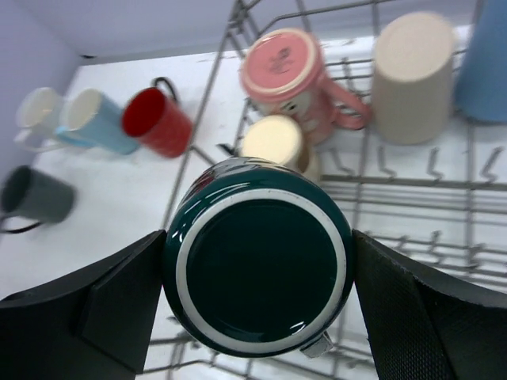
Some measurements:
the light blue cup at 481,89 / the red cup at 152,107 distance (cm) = 44.9
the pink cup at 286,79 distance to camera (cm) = 29.8
